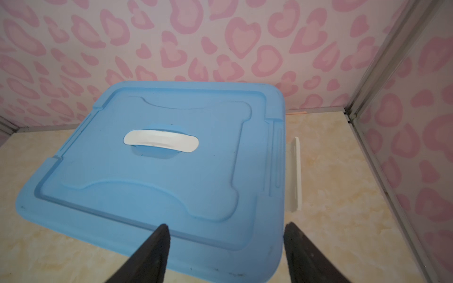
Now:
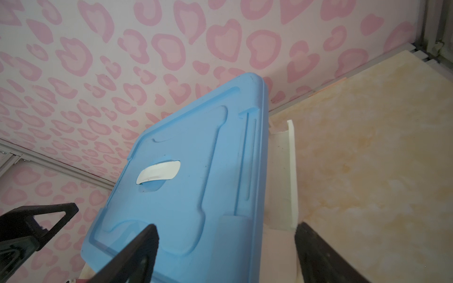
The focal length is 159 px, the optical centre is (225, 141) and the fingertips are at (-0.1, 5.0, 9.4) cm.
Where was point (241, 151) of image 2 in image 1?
[270, 150]
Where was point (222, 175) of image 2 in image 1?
[252, 164]
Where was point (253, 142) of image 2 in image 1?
[282, 147]
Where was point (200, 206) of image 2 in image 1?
[231, 183]
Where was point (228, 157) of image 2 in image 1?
[257, 151]
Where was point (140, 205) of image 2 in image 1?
[140, 168]
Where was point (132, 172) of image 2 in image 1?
[107, 127]
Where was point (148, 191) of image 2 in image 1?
[151, 156]
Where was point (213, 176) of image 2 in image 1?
[242, 162]
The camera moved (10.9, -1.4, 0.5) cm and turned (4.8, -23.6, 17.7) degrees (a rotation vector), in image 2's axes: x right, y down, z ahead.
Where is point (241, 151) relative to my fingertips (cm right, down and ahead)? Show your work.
Same point in image 1: (270, 150)
Lens distortion: small
Corrected for the turn = (270, 150) rotated by (-4.8, 23.6, -17.7) degrees = (358, 138)
Disparity in x = 358 - 241 = 117 px
Pixels from centre = 358 - 225 = 133 px
Depth = (focal length · move right - pixels from centre · move ahead) / disparity = (159 · 10.9 - 133 · 0.5) / 117 = (1733.1 - 66.5) / 117 = 1666.6 / 117 = 14.2 cm
Right of the camera = (x - centre x) · depth / focal length = (241 - 225) · 14.2 / 159 = 1.4 cm
Down from the camera = (y - centre y) · depth / focal length = (151 - 141) · 14.2 / 159 = 0.9 cm
Offset = (right, down, depth) - fingertips = (1.4, 0.9, 14.2) - (-0.1, 5.0, 9.4) = (1.5, -4.1, 4.8) cm
If I closed now, would that point be between the fingertips? no
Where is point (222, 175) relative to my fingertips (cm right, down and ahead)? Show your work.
Same point in image 1: (252, 164)
Lens distortion: small
Corrected for the turn = (252, 164) rotated by (-4.8, 23.6, -17.7) degrees = (339, 161)
Disparity in x = 339 - 222 = 117 px
Pixels from centre = 339 - 225 = 114 px
Depth = (focal length · move right - pixels from centre · move ahead) / disparity = (159 · 10.9 - 114 · 0.5) / 117 = (1733.1 - 57) / 117 = 1676.1 / 117 = 14.3 cm
Right of the camera ≈ -0.2 cm
Down from the camera ≈ 2.8 cm
Offset = (right, down, depth) - fingertips = (-0.2, 2.8, 14.3) - (-0.1, 5.0, 9.4) = (-0.1, -2.2, 4.9) cm
If I closed now, would that point be between the fingertips? no
